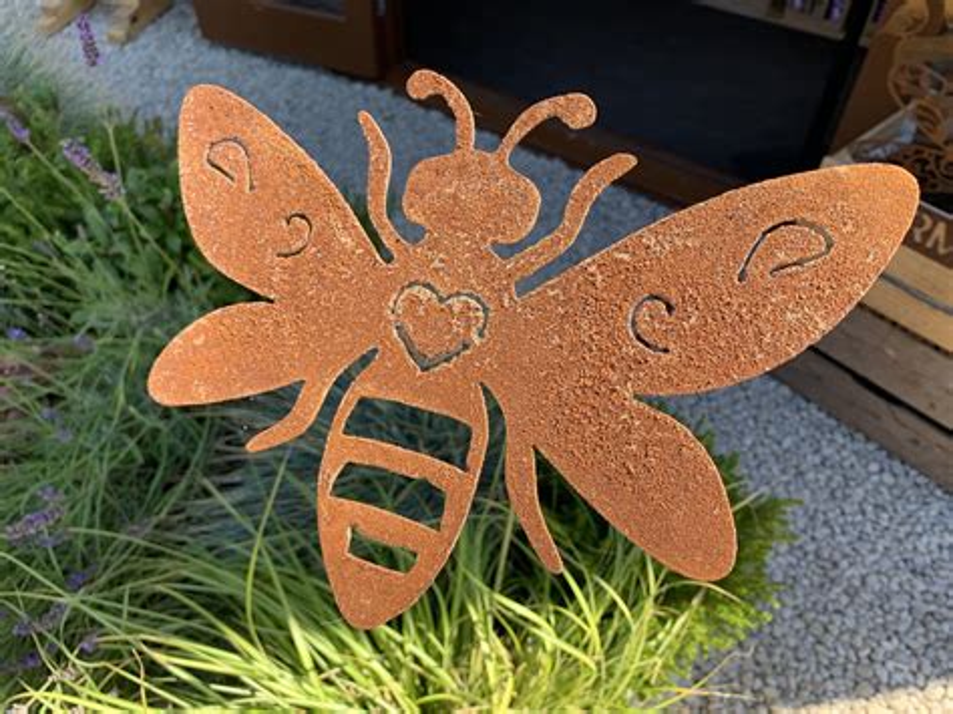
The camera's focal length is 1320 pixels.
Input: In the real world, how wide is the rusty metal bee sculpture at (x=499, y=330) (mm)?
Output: ~285 millimetres
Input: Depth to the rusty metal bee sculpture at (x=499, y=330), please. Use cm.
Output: ~60 centimetres
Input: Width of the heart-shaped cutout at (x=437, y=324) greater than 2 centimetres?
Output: Yes
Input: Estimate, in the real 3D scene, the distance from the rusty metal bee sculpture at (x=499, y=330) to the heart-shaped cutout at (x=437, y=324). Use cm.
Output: ~3 centimetres
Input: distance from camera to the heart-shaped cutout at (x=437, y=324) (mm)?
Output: ~599 millimetres
